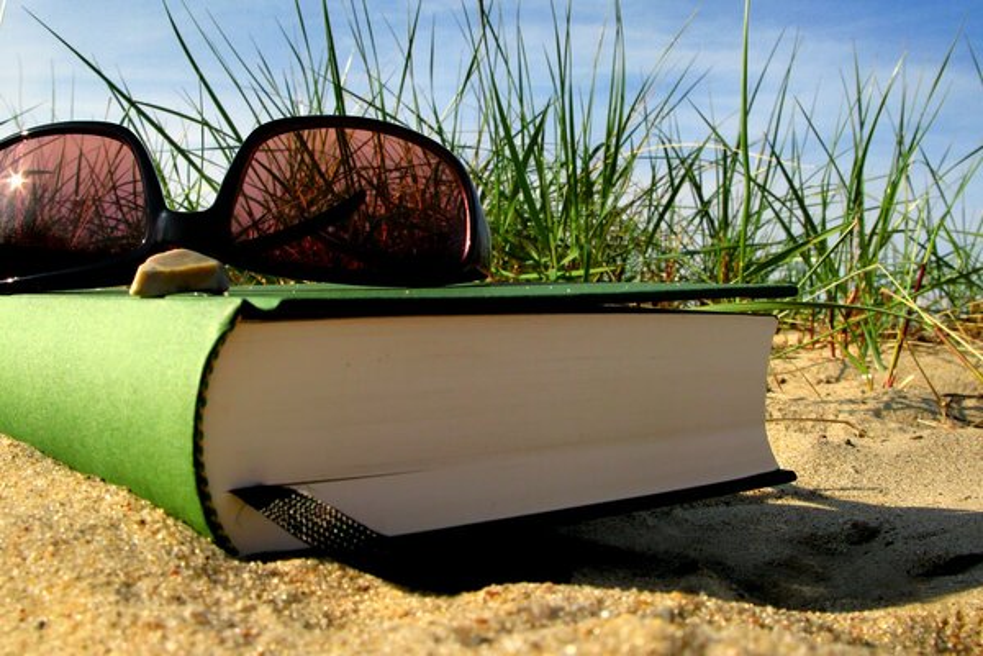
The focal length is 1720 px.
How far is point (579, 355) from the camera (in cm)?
35.1
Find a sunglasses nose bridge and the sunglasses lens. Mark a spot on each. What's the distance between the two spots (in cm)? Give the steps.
Sunglasses nose bridge: at (192, 232), depth: about 42.3 cm
Sunglasses lens: at (353, 207), depth: about 45.2 cm
Offset in the image plane: about 3.8 cm
Depth offset = 45.2 - 42.3 = 2.9 cm
Straight-line distance = sqrt(offset in the image plane^2 + depth offset^2) = sqrt(3.8^2 + 2.9^2) = 4.8 cm
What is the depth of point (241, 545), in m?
0.318
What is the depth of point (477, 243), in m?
0.442
